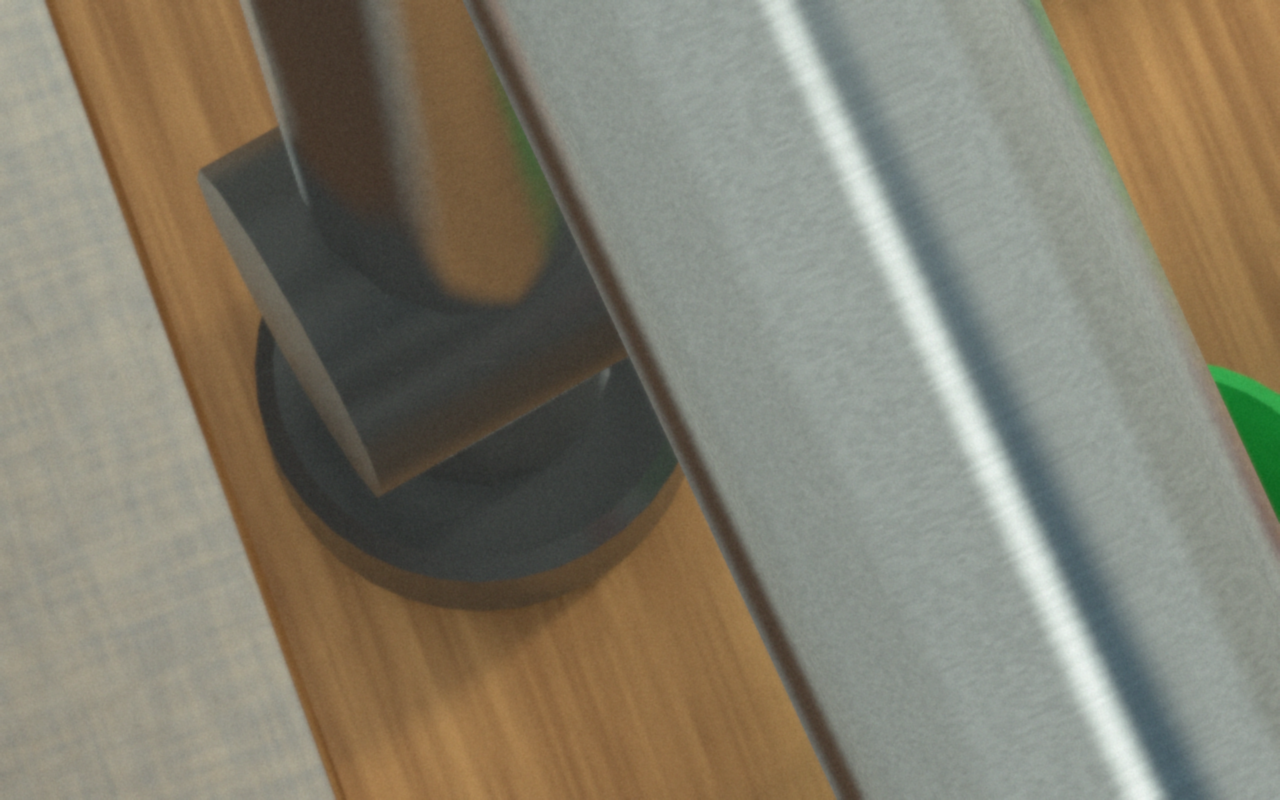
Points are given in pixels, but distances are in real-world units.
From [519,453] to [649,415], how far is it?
0.111 ft

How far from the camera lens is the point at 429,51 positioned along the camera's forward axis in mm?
720

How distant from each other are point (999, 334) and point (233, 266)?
1.777ft

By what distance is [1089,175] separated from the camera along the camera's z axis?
45.2 cm

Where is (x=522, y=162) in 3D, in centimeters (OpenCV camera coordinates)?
(-2.0, -4.0, 77.1)

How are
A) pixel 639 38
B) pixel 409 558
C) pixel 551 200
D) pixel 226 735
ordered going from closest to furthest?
1. pixel 639 38
2. pixel 551 200
3. pixel 409 558
4. pixel 226 735

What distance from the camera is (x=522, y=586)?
928 mm

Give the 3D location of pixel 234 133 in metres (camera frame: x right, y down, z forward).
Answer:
(-0.086, -0.056, 0.977)

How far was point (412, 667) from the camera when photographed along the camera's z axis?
947 mm

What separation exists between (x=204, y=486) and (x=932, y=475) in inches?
54.23

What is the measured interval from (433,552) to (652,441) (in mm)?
49

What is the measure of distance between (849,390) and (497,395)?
389mm

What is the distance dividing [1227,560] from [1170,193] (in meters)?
0.531

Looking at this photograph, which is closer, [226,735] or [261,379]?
[261,379]

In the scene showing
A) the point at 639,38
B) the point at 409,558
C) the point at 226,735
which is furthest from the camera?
the point at 226,735

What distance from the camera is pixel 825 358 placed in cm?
44.2

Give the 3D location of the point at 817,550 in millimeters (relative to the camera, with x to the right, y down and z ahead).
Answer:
(17, 15, 448)

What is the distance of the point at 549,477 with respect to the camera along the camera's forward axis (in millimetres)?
921

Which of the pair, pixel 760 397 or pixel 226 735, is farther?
pixel 226 735

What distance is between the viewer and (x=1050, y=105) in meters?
0.450

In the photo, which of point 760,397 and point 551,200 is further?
point 551,200

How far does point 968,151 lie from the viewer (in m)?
0.441

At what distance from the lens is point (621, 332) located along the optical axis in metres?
0.461
